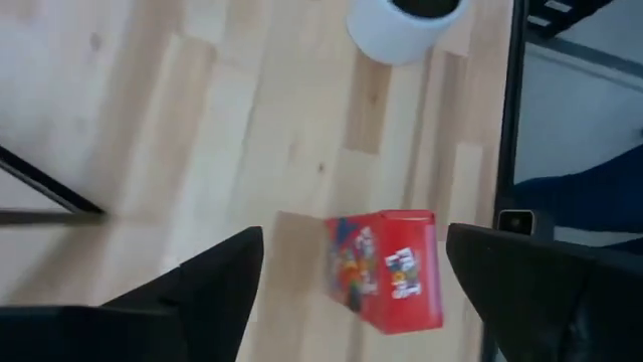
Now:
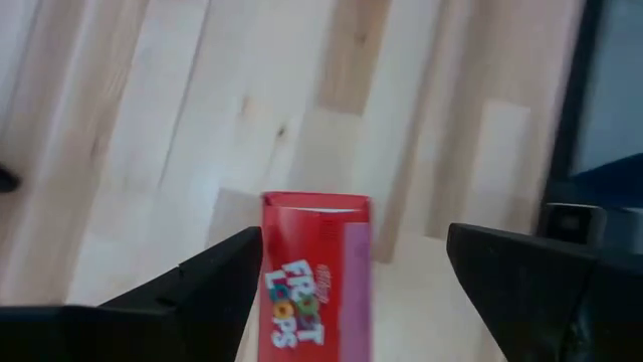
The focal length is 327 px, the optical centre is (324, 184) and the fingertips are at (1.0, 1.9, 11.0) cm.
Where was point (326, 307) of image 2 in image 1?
[420, 273]
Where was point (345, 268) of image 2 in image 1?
[427, 252]
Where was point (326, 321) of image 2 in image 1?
[421, 281]
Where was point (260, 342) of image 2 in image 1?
[381, 299]
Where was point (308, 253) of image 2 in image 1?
[408, 246]
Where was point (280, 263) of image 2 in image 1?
[394, 250]
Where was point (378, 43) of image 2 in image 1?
[384, 105]
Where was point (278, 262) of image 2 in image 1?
[392, 250]
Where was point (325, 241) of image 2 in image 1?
[416, 236]
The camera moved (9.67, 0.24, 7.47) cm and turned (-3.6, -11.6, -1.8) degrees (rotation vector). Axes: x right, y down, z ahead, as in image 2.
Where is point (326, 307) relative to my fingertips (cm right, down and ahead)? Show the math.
In image 1: (420, 273)
Lens distortion: small
Corrected for the turn = (420, 273) rotated by (3.6, 11.6, 1.8) degrees = (492, 262)
Shift in x = 492 - 326 = 166 px
Pixels from centre = 492 - 324 = 168 px
Depth = (focal length * move right - pixels from centre * move ahead) / shift = (327 * 9.67 - 168 * 7.47) / 166 = (3162.09 - 1254.96) / 166 = 1907.13 / 166 = 11.5 cm
Right of the camera = (x - centre x) * depth / focal length = (326 - 324) * 11.5 / 327 = 0.1 cm
Down from the camera = (y - centre y) * depth / focal length = (307 - 184) * 11.5 / 327 = 4.3 cm
Offset = (right, down, depth) - fingertips = (0.1, 4.3, 11.5) - (1.0, 1.9, 11.0) = (-0.9, 2.4, 0.5) cm
Would the fingertips close on that exact spot? no
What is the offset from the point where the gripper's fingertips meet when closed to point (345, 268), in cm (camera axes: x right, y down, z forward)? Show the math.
In image 1: (427, 252)
Lens distortion: small
Corrected for the turn = (427, 252) rotated by (3.6, 11.6, 1.8) degrees = (502, 240)
Shift in x = 502 - 345 = 157 px
Pixels from centre = 502 - 324 = 178 px
Depth = (focal length * move right - pixels from centre * move ahead) / shift = (327 * 9.67 - 178 * 7.47) / 157 = (3162.09 - 1329.66) / 157 = 1832.43 / 157 = 11.7 cm
Right of the camera = (x - centre x) * depth / focal length = (345 - 324) * 11.7 / 327 = 0.8 cm
Down from the camera = (y - centre y) * depth / focal length = (268 - 184) * 11.7 / 327 = 3.0 cm
Offset = (right, down, depth) - fingertips = (0.8, 3.0, 11.7) - (1.0, 1.9, 11.0) = (-0.2, 1.1, 0.7) cm
Would the fingertips close on that exact spot? maybe
